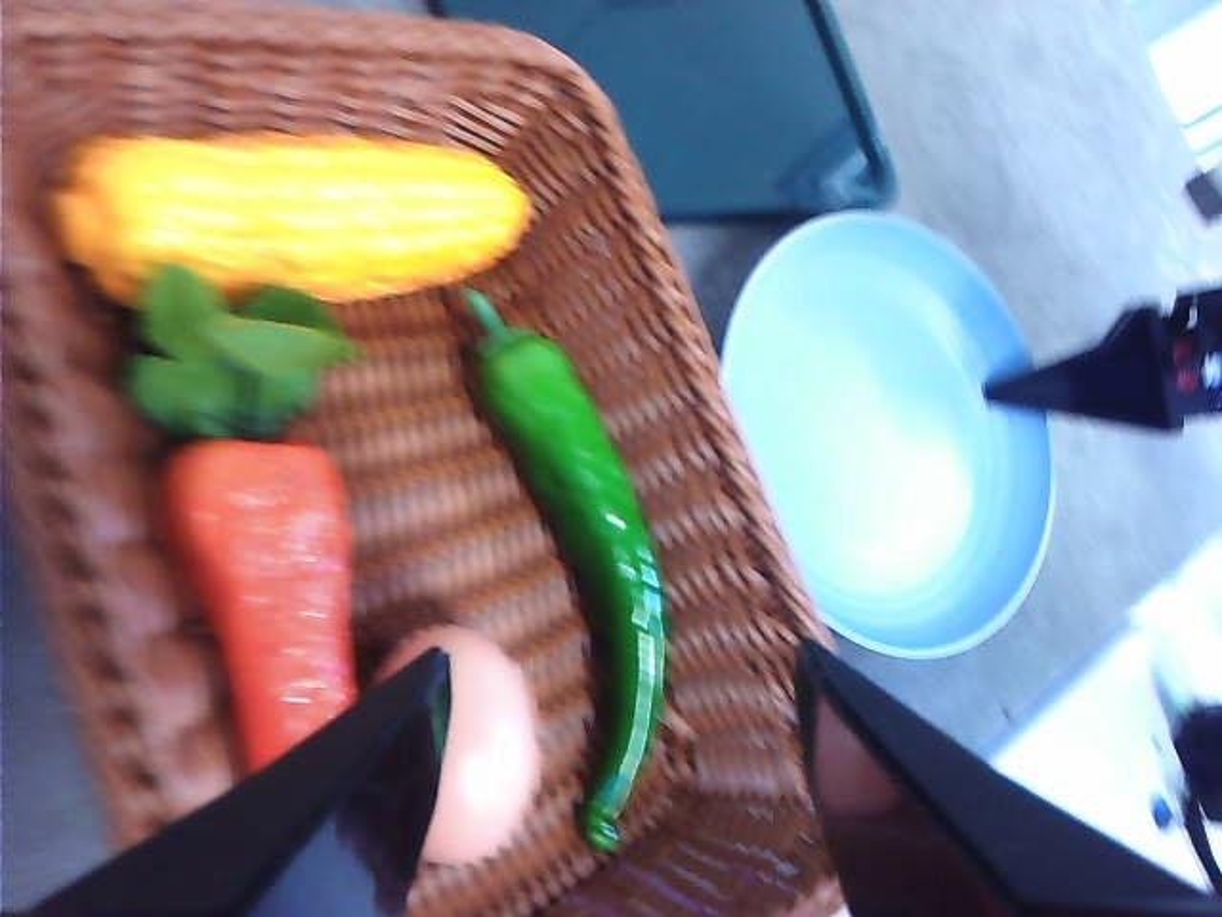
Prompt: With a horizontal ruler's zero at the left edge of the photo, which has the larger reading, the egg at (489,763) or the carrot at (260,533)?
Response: the egg

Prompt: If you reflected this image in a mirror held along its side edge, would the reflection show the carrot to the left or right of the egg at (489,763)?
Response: right

